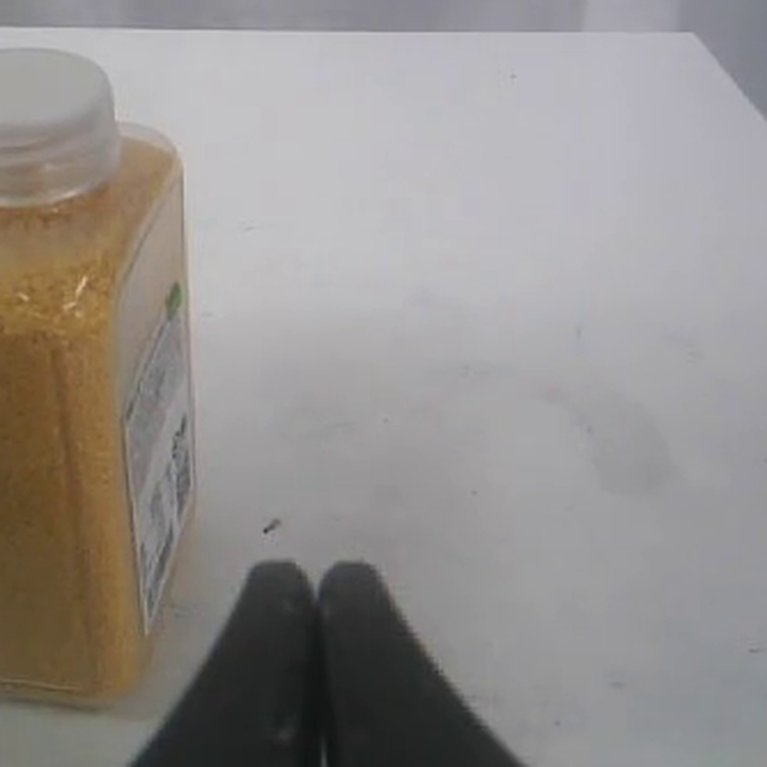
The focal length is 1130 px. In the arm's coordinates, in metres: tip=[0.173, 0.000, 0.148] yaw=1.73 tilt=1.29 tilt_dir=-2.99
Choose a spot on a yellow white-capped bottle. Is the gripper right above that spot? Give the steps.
Yellow white-capped bottle: at (24, 425)
Going straight down, the gripper lands: below the image
Offset right in the image ≈ -0.056 m
Offset up in the image ≈ 0.110 m
Image right, in the arm's axes = (cos(yaw), sin(yaw)) = (cos(1.73), sin(1.73)) = (-0.159, 0.987)
Image up, in the arm's axes = (-sin(yaw), cos(yaw)) = (-0.987, -0.159)
Move = offset right · image right + offset up · image up = -0.056 · (-0.159, 0.987) + 0.110 · (-0.987, -0.159) = (-0.100, -0.073) m
Target = tip + move = (0.173, 0.000) + (-0.100, -0.073) = (0.073, -0.073) m
Distance to move = √((-0.100)² + (-0.073)²) = 0.124 m
Lined up (within 0.02 m)? 0.124 ≥ 0.02, so no
